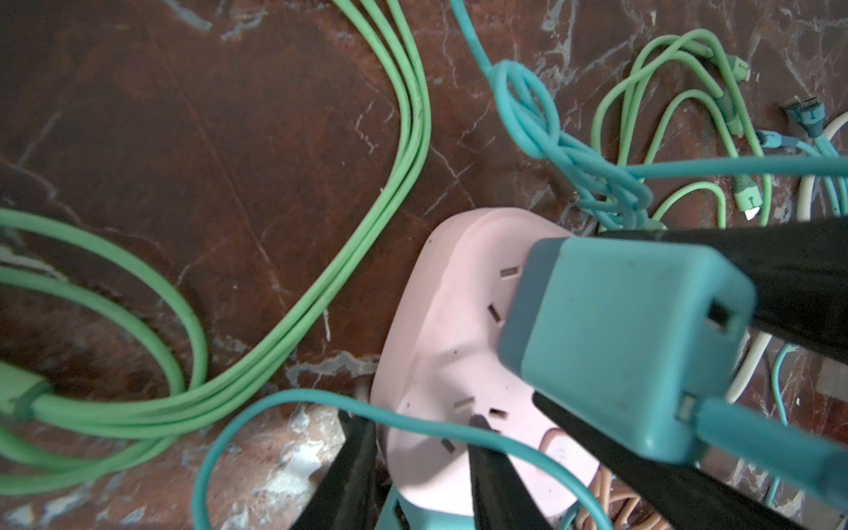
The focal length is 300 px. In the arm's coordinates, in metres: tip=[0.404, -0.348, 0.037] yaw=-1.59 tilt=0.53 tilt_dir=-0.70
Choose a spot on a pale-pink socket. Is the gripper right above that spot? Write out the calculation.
Pale-pink socket: pixel (449, 349)
Where the gripper would land: (419, 435)
Offset right in the image: about 0.008 m
Offset up in the image: about 0.026 m
Image right, in the arm's axes = (cos(yaw), sin(yaw)) = (cos(-1.59), sin(-1.59)) = (-0.019, -1.000)
Image up, in the arm's axes = (-sin(yaw), cos(yaw)) = (1.000, -0.019)
Move = offset right * image right + offset up * image up = 0.008 * (-0.019, -1.000) + 0.026 * (1.000, -0.019) = (0.026, -0.008) m
Goal = tip + move = (0.404, -0.348) + (0.026, -0.008) = (0.430, -0.356) m
Distance to move = sqrt(0.026^2 + (-0.008)^2) = 0.027 m
Lined up (within 0.02 m)? 0.027 >= 0.02, so no
